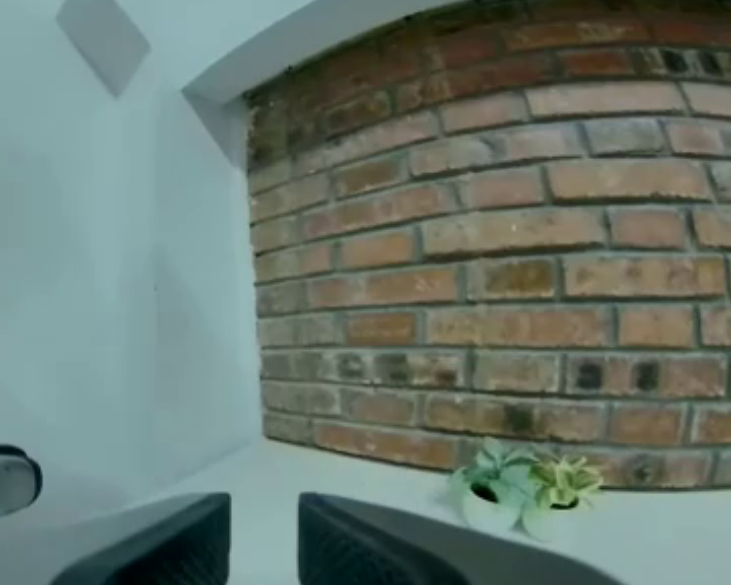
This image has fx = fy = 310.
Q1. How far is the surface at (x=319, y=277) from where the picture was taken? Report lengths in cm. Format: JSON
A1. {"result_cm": 49.8}

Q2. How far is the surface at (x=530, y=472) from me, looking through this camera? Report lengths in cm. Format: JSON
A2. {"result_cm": 27.1}

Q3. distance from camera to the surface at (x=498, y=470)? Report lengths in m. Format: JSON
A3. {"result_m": 0.287}

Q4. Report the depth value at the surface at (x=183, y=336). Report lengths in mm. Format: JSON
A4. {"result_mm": 400}

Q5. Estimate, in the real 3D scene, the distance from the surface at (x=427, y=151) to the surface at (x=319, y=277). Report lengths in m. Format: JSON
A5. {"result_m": 0.247}

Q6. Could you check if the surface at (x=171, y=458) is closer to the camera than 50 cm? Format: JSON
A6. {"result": true}

